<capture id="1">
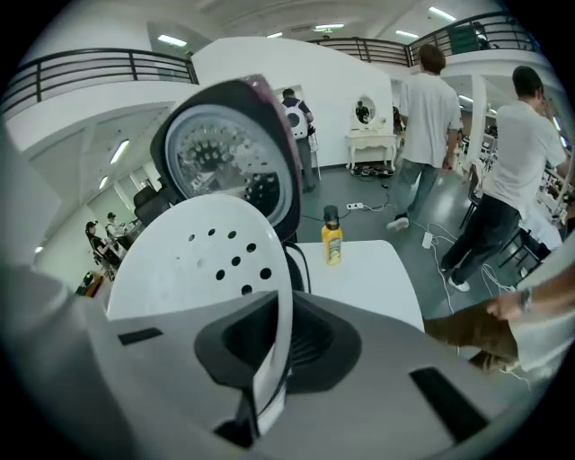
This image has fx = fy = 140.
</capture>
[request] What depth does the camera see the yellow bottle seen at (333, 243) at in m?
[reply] 0.36 m.
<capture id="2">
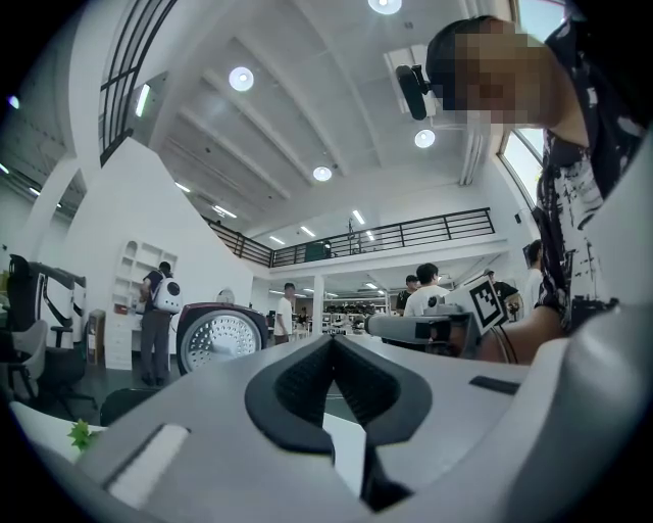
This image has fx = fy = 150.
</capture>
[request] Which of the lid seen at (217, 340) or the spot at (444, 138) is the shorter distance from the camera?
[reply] The lid seen at (217, 340).
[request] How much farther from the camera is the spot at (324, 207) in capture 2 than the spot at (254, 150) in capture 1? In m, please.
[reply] 5.93 m.
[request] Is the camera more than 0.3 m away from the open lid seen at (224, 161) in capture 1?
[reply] No.
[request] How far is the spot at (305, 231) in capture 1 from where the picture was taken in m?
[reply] 1.67 m.
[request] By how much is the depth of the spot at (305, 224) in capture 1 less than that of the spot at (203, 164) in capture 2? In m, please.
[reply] 2.71 m.
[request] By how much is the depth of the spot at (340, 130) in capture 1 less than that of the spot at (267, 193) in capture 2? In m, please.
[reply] 3.96 m.
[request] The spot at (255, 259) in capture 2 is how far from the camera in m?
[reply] 5.77 m.
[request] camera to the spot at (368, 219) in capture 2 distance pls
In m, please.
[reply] 6.38 m.
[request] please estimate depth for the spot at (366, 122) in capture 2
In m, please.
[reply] 3.47 m.
